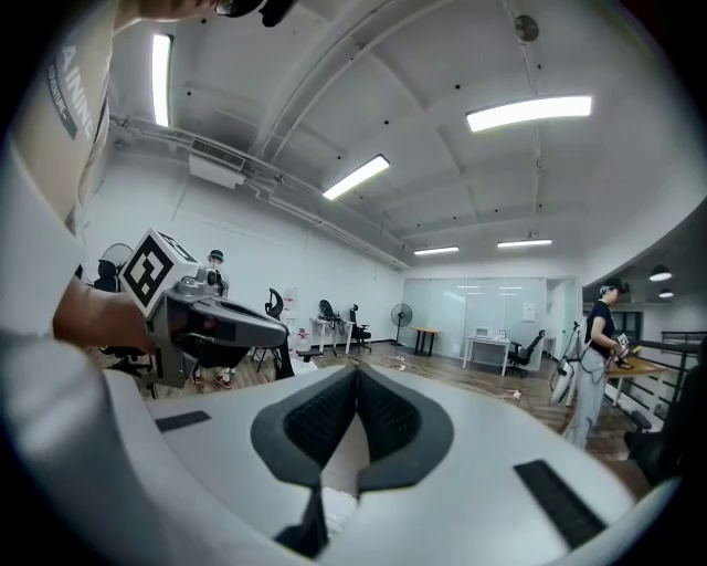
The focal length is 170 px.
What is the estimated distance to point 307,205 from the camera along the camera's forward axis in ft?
10.73

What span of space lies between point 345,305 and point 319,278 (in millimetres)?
1029

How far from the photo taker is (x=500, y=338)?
3086mm

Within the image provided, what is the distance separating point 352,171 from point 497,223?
11.646ft

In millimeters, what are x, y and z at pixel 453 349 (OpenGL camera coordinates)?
(2665, -1851, -4097)

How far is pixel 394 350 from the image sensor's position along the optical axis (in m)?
4.51

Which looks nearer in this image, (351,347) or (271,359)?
(271,359)

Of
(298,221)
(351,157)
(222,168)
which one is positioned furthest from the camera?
(298,221)

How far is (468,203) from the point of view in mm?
3148

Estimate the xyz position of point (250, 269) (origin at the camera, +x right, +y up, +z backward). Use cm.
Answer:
(-199.4, 26.8, -276.1)

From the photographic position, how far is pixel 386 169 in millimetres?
2783

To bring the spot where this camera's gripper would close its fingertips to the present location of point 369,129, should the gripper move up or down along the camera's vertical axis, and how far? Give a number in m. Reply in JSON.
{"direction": "up", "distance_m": 2.374}

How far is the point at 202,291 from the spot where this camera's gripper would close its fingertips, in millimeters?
180

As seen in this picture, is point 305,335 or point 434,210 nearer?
point 305,335

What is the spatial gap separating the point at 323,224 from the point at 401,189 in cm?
188.5

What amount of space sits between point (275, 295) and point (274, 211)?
9.161 feet

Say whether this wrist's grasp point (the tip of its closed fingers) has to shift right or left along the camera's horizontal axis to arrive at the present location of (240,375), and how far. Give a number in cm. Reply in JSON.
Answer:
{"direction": "left", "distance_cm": 161.2}

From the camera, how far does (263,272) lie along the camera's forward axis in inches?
115.56

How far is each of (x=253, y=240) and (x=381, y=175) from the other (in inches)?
110.00

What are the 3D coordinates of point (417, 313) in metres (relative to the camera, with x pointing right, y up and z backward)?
(1.925, -0.972, -5.209)

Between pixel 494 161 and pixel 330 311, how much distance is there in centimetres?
443.4

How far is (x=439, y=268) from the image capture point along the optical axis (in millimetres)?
4979

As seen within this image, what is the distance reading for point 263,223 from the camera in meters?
2.91

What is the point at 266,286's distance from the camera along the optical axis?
297.5cm

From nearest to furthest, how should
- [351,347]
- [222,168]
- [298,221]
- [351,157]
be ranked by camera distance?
1. [222,168]
2. [351,157]
3. [298,221]
4. [351,347]

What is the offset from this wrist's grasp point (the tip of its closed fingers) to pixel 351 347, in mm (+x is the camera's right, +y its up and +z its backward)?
(-158, -1676, -4209)
